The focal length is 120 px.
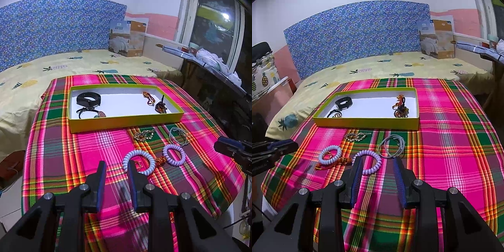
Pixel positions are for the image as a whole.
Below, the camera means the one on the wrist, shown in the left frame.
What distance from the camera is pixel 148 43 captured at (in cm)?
133.5

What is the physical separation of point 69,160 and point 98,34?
1684 mm

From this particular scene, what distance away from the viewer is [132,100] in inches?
13.53

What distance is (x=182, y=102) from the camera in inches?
16.66

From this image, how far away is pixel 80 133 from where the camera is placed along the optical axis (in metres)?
0.215

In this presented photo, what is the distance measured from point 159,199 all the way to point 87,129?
184 mm

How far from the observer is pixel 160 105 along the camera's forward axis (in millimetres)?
322

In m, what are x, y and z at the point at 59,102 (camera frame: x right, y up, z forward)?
(-0.174, 0.065, 0.277)

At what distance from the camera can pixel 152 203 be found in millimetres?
62

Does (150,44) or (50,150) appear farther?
(150,44)

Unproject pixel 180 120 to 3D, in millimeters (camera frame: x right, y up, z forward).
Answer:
(157, 17, 318)

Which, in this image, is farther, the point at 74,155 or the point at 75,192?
the point at 74,155

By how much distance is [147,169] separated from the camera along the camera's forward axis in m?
0.173

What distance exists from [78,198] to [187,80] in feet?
3.964

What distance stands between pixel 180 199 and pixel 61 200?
0.079m

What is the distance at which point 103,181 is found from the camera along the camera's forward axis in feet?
0.285

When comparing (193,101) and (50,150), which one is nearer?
(50,150)
